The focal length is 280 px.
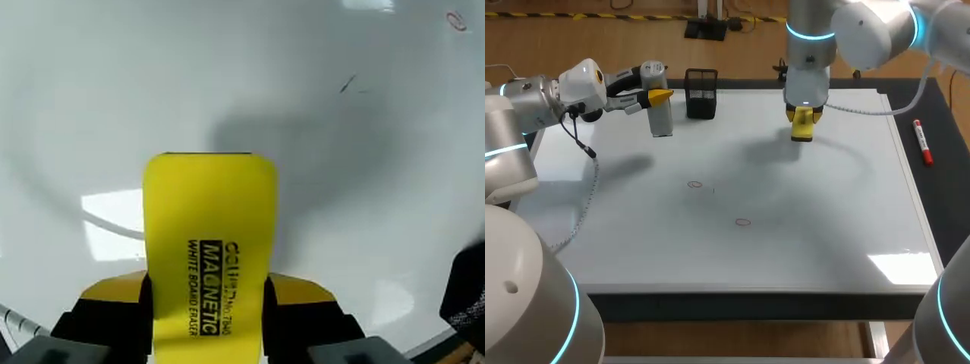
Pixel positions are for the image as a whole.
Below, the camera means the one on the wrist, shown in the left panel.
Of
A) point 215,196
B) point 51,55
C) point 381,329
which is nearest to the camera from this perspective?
point 215,196

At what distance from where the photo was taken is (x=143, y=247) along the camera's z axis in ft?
0.564

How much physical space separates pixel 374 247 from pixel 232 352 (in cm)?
13.5

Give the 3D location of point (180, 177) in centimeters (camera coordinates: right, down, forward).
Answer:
(-2.0, -0.2, 9.0)

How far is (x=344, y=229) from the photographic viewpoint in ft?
0.594

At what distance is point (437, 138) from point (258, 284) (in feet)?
0.608

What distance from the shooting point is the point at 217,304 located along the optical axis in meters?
0.096

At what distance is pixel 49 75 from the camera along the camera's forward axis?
151 mm

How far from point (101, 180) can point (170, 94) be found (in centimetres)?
7.3

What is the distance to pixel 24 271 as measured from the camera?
0.553 ft

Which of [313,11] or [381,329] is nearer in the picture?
[313,11]

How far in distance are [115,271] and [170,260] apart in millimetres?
109

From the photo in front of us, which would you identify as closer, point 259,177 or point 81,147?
point 259,177

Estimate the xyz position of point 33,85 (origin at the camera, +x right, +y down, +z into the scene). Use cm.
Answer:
(-15.3, -6.9, 15.1)

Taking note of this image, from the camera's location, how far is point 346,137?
0.567 ft

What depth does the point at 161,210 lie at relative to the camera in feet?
0.295

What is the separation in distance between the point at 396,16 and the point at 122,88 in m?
0.214

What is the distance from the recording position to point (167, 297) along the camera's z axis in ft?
0.307

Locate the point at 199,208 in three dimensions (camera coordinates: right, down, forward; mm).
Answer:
(-14, 9, 91)

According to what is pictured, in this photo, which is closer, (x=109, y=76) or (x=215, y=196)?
(x=215, y=196)

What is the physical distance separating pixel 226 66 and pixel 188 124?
43 mm

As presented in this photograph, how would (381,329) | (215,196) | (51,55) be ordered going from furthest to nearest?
(381,329) → (51,55) → (215,196)

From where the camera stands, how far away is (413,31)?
166mm
